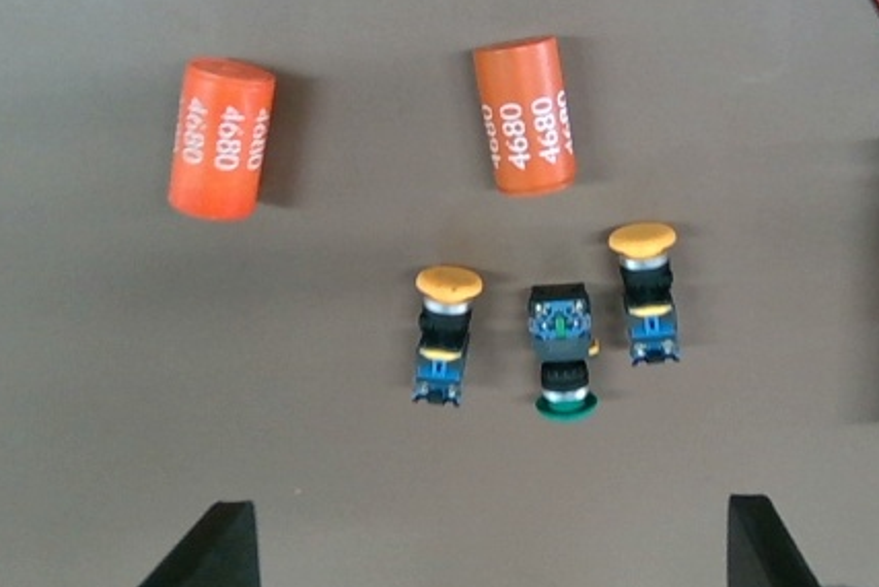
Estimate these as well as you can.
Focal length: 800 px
To carry the orange cylinder seen at (223, 122) over to the yellow-capped button seen at (447, 283), should the arm head toward the right side of the frame?
yes
From the camera's view, which side of the gripper is the yellow-capped button seen at (447, 283) not on, left or right?
right
